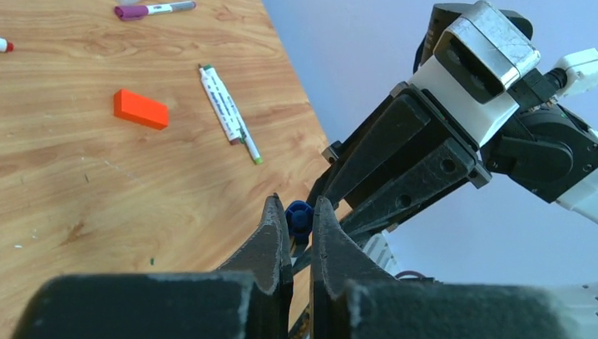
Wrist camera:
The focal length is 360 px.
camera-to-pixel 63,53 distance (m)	0.316
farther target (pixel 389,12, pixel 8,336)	pixel 389,12
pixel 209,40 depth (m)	0.504
